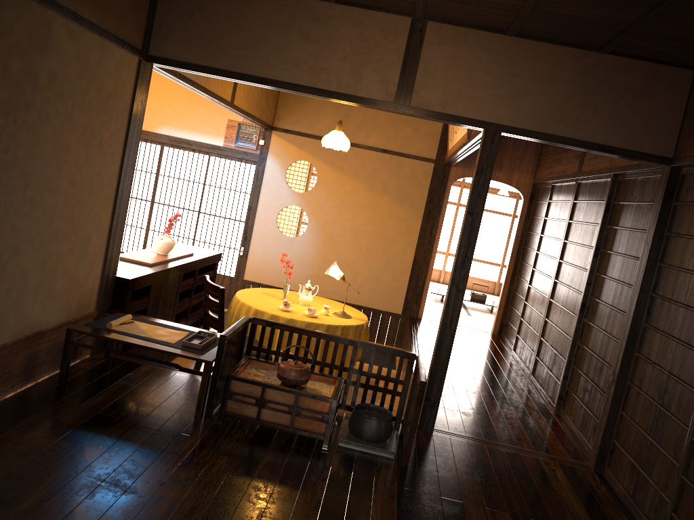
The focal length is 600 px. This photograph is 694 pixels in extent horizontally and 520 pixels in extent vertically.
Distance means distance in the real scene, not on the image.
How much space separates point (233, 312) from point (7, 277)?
107 inches

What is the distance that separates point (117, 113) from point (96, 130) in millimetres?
254

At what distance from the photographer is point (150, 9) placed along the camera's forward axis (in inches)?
152

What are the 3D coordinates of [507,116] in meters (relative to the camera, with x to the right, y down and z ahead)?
(1.01, -0.80, 3.78)

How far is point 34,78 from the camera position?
2888mm

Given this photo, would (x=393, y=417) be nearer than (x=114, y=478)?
No

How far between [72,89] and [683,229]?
3537 mm

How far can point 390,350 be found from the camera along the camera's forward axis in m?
3.90

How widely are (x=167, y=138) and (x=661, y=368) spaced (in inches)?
256

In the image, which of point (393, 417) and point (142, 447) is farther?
point (393, 417)

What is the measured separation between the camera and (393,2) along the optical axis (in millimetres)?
3610

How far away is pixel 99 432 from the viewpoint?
9.95ft

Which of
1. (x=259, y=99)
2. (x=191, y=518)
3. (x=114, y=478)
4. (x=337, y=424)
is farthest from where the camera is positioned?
(x=259, y=99)

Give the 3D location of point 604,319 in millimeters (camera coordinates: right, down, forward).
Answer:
(1904, 573, 4447)

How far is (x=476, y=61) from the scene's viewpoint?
3776 millimetres

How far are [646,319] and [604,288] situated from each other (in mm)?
840

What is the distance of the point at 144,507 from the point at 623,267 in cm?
348

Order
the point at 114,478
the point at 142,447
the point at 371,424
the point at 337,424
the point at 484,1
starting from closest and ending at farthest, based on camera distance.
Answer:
the point at 114,478
the point at 142,447
the point at 484,1
the point at 371,424
the point at 337,424

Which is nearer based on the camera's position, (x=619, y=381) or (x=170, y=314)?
(x=619, y=381)

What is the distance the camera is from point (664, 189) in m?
3.73

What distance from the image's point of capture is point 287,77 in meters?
3.89

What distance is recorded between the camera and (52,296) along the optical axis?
3.46 metres

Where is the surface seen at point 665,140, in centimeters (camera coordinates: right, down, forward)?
(197, -63, 371)
